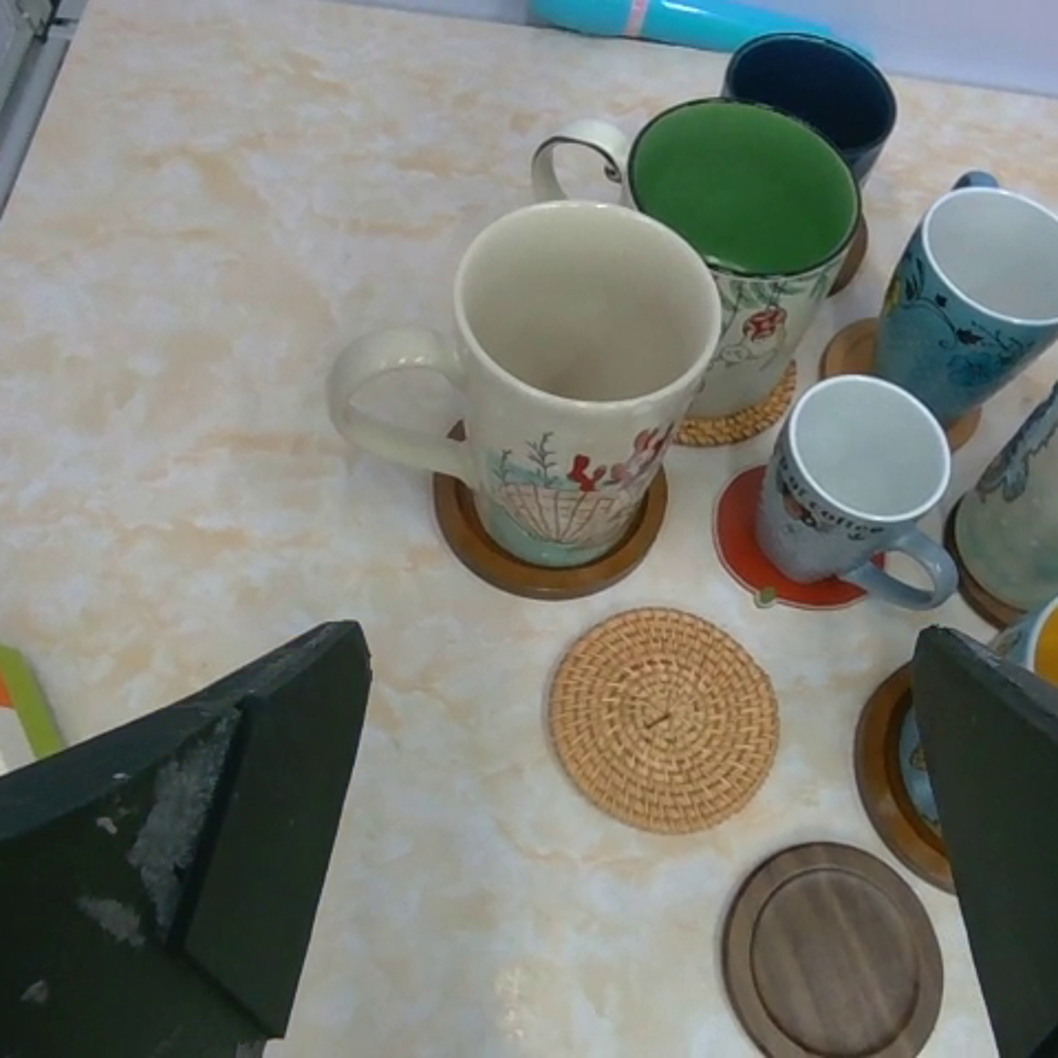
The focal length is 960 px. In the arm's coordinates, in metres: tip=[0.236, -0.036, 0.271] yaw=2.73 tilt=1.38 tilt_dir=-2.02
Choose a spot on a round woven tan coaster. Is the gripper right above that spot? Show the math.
Round woven tan coaster: at (664, 717)
Spot straight below the gripper: (533, 897)
Error right in the picture ≈ 0.052 m
Error up in the picture ≈ 0.074 m
Picture right, in the arm's axes = (cos(yaw), sin(yaw)) = (cos(2.73), sin(2.73)) = (-0.916, 0.400)
Picture up, in the arm's axes = (-sin(yaw), cos(yaw)) = (-0.400, -0.916)
Move = error right × picture right + error up × picture up = 0.052 × (-0.916, 0.400) + 0.074 × (-0.400, -0.916) = (-0.077, -0.047) m
New position = tip + move = (0.236, -0.036) + (-0.077, -0.047) = (0.159, -0.083) m
Length of the move = √((-0.077)² + (-0.047)²) = 0.090 m
Lined up (within 0.02 m)? 0.090 ≥ 0.02, so no
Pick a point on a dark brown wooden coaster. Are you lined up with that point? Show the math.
Dark brown wooden coaster: at (829, 948)
Spot straight below the gripper: (533, 897)
Error right in the picture ≈ 0.117 m
Error up in the picture ≈ -0.018 m
Picture right, in the arm's axes = (cos(yaw), sin(yaw)) = (cos(2.73), sin(2.73)) = (-0.916, 0.400)
Picture up, in the arm's axes = (-sin(yaw), cos(yaw)) = (-0.400, -0.916)
Move = error right × picture right + error up × picture up = 0.117 × (-0.916, 0.400) + (-0.018) × (-0.400, -0.916) = (-0.100, 0.063) m
New position = tip + move = (0.236, -0.036) + (-0.100, 0.063) = (0.136, 0.027) m
Length of the move = √((-0.100)² + 0.063²) = 0.118 m
Lined up (within 0.02 m)? 0.118 ≥ 0.02, so no
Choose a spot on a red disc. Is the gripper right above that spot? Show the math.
Red disc: at (752, 563)
Spot straight below the gripper: (533, 897)
Error right in the picture ≈ 0.095 m
Error up in the picture ≈ 0.152 m
Picture right, in the arm's axes = (cos(yaw), sin(yaw)) = (cos(2.73), sin(2.73)) = (-0.916, 0.400)
Picture up, in the arm's axes = (-sin(yaw), cos(yaw)) = (-0.400, -0.916)
Move = error right × picture right + error up × picture up = 0.095 × (-0.916, 0.400) + 0.152 × (-0.400, -0.916) = (-0.148, -0.101) m
New position = tip + move = (0.236, -0.036) + (-0.148, -0.101) = (0.088, -0.137) m
Length of the move = √((-0.148)² + (-0.101)²) = 0.179 m
Lined up (within 0.02 m)? 0.179 ≥ 0.02, so no
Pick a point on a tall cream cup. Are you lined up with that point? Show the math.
Tall cream cup: at (576, 353)
Spot straight below the gripper: (533, 897)
Error right in the picture ≈ 0.002 m
Error up in the picture ≈ 0.203 m
Picture right, in the arm's axes = (cos(yaw), sin(yaw)) = (cos(2.73), sin(2.73)) = (-0.916, 0.400)
Picture up, in the arm's axes = (-sin(yaw), cos(yaw)) = (-0.400, -0.916)
Move = error right × picture right + error up × picture up = 0.002 × (-0.916, 0.400) + 0.203 × (-0.400, -0.916) = (-0.083, -0.185) m
New position = tip + move = (0.236, -0.036) + (-0.083, -0.185) = (0.153, -0.221) m
Length of the move = √((-0.083)² + (-0.185)²) = 0.203 m
Lined up (within 0.02 m)? 0.203 ≥ 0.02, so no
